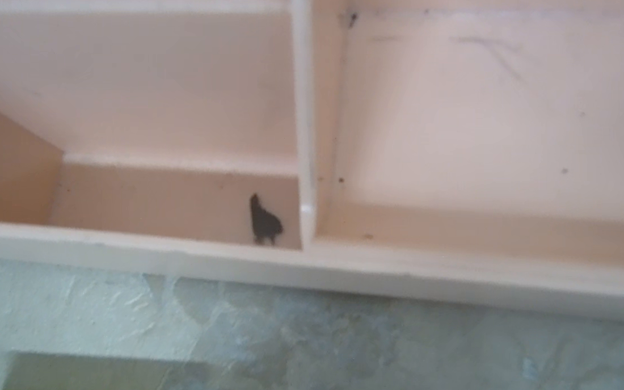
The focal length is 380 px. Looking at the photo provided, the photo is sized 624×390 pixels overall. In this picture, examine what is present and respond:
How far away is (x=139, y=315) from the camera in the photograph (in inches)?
4.51

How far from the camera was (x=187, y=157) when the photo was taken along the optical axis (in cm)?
10.6

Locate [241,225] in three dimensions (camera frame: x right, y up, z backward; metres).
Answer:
(-0.018, -0.008, -0.101)

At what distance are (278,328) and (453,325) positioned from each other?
0.162 ft

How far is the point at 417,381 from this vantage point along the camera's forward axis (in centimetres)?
9.8

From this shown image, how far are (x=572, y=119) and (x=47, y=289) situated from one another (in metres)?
0.151

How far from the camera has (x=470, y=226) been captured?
0.251 feet

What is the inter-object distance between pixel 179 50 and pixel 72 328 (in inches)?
3.65

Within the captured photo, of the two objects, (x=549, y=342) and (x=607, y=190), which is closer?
(x=607, y=190)

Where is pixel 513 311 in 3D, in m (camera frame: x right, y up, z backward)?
(0.055, -0.030, -0.100)

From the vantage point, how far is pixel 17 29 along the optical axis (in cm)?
6.9

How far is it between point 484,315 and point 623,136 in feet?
0.165

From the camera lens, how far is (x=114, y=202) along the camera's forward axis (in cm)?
10.9

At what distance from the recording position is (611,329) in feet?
0.313

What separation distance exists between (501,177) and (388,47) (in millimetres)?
38

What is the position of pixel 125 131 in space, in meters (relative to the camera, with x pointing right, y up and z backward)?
(-0.046, 0.014, -0.099)

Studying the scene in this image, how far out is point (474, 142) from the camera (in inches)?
3.27

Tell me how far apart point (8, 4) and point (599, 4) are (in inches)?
4.42

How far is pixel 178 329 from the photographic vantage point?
4.39 inches

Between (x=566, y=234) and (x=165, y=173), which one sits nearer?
(x=566, y=234)
